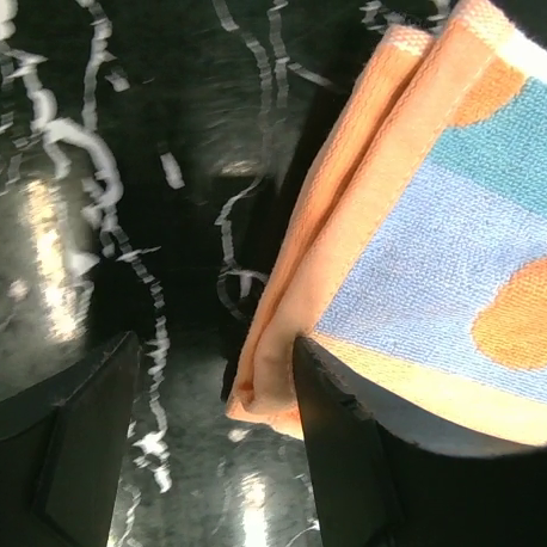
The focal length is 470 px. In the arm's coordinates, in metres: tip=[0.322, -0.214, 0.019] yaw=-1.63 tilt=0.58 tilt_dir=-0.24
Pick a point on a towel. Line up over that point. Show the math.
Towel: at (437, 263)
Going straight down, the gripper lands at: (212, 342)
Gap right in the picture: about 0.068 m
Gap up in the picture: about 0.029 m
Picture right, in the arm's axes = (cos(yaw), sin(yaw)) = (cos(-1.63), sin(-1.63)) = (-0.059, -0.998)
Picture up, in the arm's axes = (-sin(yaw), cos(yaw)) = (0.998, -0.059)
Move = gap right * picture right + gap up * picture up = 0.068 * (-0.059, -0.998) + 0.029 * (0.998, -0.059) = (0.025, -0.070) m
New position = tip + move = (0.322, -0.214) + (0.025, -0.070) = (0.347, -0.284) m
Distance to move = sqrt(0.025^2 + (-0.070)^2) = 0.074 m
Lined up before moving (within 0.02 m)? 0.074 >= 0.02, so no
